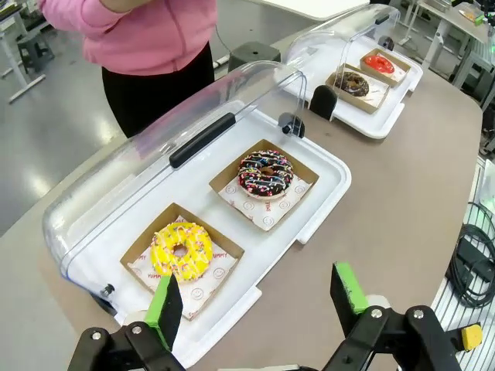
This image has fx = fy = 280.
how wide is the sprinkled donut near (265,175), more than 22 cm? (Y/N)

N

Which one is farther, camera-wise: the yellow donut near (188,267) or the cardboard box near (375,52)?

The cardboard box

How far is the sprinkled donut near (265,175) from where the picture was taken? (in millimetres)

462 mm

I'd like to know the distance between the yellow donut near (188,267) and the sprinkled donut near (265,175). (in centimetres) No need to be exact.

19 cm

